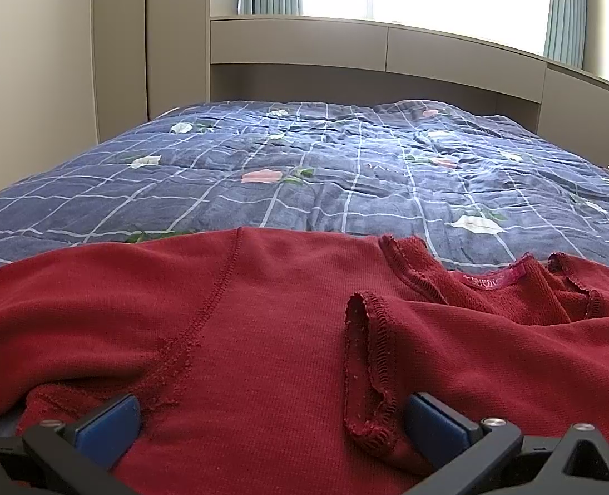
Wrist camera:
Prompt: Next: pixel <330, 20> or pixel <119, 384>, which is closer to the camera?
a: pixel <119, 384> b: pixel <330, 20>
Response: a: pixel <119, 384>

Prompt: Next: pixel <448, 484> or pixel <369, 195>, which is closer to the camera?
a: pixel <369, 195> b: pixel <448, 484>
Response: b: pixel <448, 484>

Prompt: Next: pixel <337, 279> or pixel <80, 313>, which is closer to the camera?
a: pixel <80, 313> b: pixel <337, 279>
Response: a: pixel <80, 313>

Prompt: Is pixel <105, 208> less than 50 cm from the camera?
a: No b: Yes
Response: b: Yes

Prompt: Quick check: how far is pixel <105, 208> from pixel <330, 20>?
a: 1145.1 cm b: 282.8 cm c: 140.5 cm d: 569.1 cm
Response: c: 140.5 cm

